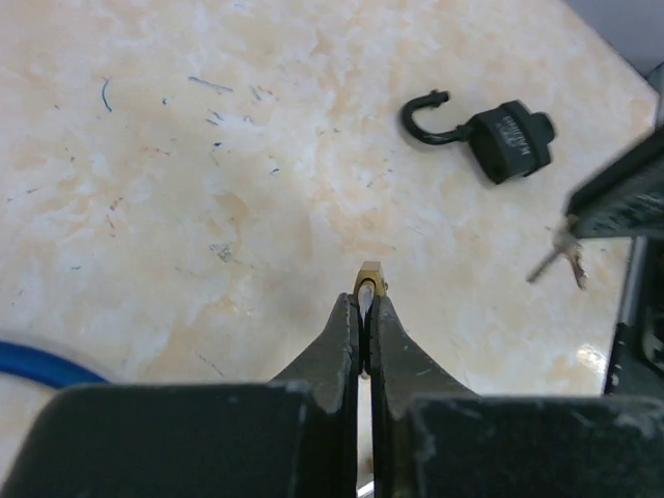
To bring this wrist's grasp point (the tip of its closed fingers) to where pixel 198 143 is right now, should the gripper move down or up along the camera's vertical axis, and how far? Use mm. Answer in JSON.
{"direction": "up", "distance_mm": 76}

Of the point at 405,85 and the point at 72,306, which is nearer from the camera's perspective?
the point at 72,306

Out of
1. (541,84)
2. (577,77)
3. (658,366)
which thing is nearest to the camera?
(658,366)

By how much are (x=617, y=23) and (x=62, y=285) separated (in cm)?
62.7

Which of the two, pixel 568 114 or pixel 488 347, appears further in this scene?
pixel 568 114

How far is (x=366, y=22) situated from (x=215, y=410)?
348 millimetres

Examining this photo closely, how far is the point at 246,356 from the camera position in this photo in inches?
8.76

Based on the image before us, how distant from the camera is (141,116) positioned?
0.242 metres

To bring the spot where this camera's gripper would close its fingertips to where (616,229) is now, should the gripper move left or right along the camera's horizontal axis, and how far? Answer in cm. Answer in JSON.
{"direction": "right", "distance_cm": 9.0}

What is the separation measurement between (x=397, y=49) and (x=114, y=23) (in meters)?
0.189

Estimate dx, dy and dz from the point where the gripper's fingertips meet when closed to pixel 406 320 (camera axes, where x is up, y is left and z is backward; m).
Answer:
(-0.023, -0.032, -0.114)

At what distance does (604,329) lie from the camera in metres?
0.324

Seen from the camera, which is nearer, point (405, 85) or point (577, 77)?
point (405, 85)

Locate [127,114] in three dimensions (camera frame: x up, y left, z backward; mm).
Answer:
(69, 105, -239)

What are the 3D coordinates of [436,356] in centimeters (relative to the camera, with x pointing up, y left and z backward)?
(-6.4, -6.2, -26.2)

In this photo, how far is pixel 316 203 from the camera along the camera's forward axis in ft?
0.867

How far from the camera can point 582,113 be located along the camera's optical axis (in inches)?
15.93

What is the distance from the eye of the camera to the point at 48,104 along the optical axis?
0.226 meters

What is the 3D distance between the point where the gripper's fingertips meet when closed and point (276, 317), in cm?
9.6

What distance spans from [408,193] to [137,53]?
17.6 cm

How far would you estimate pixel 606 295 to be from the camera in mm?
337

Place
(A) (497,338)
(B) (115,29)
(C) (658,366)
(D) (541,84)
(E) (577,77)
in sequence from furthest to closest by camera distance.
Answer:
1. (E) (577,77)
2. (D) (541,84)
3. (C) (658,366)
4. (A) (497,338)
5. (B) (115,29)

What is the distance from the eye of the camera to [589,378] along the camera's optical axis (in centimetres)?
30.3

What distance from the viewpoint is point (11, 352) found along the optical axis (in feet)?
0.597

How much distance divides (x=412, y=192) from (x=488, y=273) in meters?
0.075

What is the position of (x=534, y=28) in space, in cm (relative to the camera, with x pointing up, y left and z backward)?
(21.5, -19.7, -41.9)

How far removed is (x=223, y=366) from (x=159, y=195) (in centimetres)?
9.1
